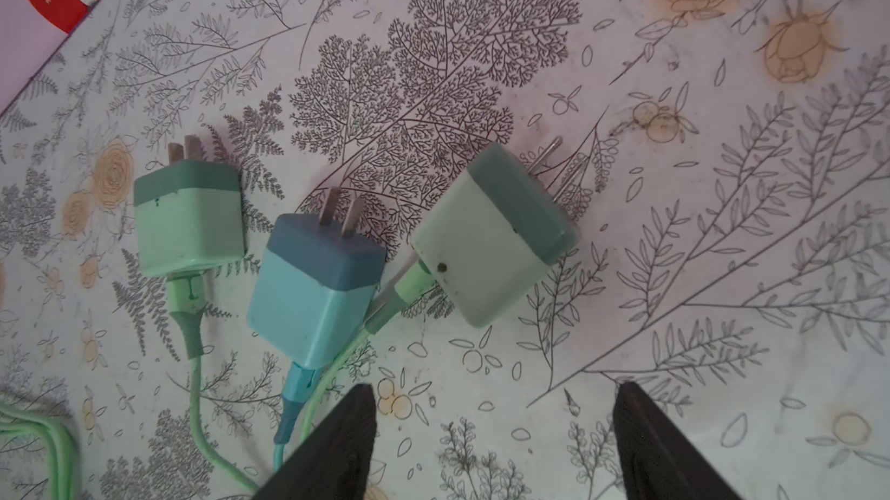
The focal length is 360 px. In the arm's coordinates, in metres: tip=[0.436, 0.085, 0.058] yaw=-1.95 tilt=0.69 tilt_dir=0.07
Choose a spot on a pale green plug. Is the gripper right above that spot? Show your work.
Pale green plug: pixel (499, 242)
Where the gripper would land: (531, 361)
Error right in the image ~ -0.003 m
Error up in the image ~ 0.041 m
Image right, in the arm's axes = (cos(yaw), sin(yaw)) = (cos(-1.95), sin(-1.95)) = (-0.370, -0.929)
Image up, in the arm's axes = (-sin(yaw), cos(yaw)) = (0.929, -0.370)
Move = error right * image right + error up * image up = -0.003 * (-0.370, -0.929) + 0.041 * (0.929, -0.370) = (0.039, -0.012) m
Target = tip + move = (0.436, 0.085) + (0.039, -0.012) = (0.475, 0.073) m
Distance to move = sqrt(0.039**2 + (-0.012)**2) = 0.041 m
Lined up (within 0.02 m)? 0.041 >= 0.02, so no
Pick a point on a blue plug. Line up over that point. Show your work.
Blue plug: pixel (313, 287)
Where the gripper would land: (531, 361)
Error right in the image ~ -0.076 m
Error up in the image ~ 0.026 m
Image right, in the arm's axes = (cos(yaw), sin(yaw)) = (cos(-1.95), sin(-1.95)) = (-0.370, -0.929)
Image up, in the arm's axes = (-sin(yaw), cos(yaw)) = (0.929, -0.370)
Move = error right * image right + error up * image up = -0.076 * (-0.370, -0.929) + 0.026 * (0.929, -0.370) = (0.052, 0.061) m
Target = tip + move = (0.436, 0.085) + (0.052, 0.061) = (0.488, 0.146) m
Distance to move = sqrt(0.052**2 + 0.061**2) = 0.080 m
Lined up already (within 0.02 m)? 0.080 >= 0.02, so no
